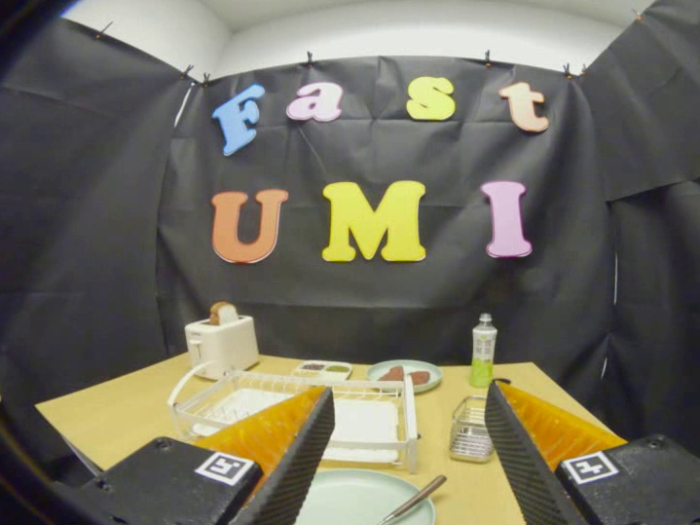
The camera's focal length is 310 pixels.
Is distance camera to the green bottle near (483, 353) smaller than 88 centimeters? yes
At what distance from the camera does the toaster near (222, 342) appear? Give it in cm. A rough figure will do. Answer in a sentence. It's 75 centimeters away.
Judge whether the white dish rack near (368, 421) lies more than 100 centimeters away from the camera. no
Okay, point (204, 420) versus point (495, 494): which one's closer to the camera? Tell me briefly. Point (495, 494), I think.
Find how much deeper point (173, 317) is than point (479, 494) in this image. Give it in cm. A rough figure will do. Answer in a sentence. I'd say 86 centimeters.
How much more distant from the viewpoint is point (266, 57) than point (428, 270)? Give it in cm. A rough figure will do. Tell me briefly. 16 centimeters farther.
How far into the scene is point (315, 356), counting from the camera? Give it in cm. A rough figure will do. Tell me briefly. 106 centimeters from the camera.
